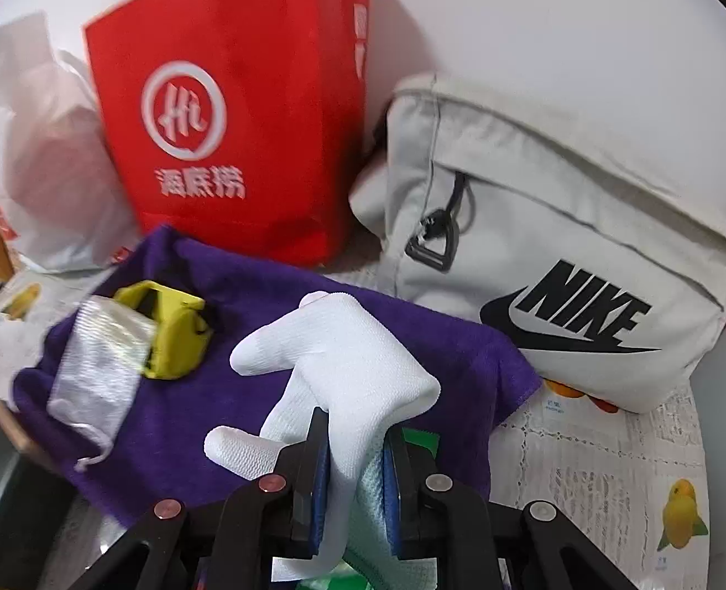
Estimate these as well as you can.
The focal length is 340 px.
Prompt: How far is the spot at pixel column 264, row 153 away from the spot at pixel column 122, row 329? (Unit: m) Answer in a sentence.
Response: Measured point to point, the spot at pixel column 264, row 153 and the spot at pixel column 122, row 329 are 0.169 m apart.

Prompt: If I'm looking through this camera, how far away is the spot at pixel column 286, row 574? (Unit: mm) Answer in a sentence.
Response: The spot at pixel column 286, row 574 sits 91 mm from the camera.

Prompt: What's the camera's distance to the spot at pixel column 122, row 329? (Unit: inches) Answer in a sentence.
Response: Measured from the camera, the spot at pixel column 122, row 329 is 8.3 in away.

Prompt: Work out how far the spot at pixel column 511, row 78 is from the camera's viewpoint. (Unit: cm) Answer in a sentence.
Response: The camera sees the spot at pixel column 511, row 78 at a depth of 24.9 cm.

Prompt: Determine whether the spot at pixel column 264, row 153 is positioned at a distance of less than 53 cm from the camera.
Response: Yes

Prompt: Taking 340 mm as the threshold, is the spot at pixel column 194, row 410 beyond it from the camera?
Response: No

